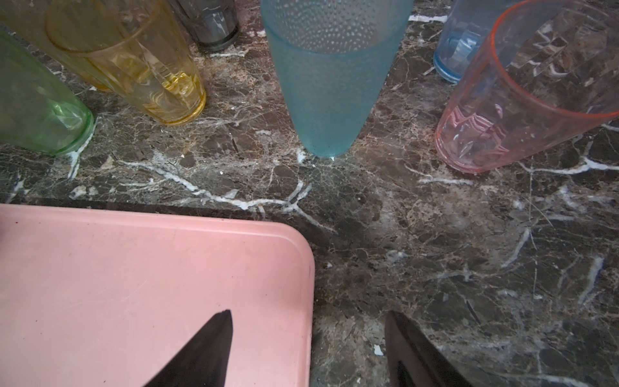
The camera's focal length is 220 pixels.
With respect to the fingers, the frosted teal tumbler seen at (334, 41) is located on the right.
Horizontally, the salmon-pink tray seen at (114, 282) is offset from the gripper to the left.
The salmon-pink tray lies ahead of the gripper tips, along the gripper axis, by eight centimetres.
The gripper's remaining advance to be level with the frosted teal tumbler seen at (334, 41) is six centimetres.
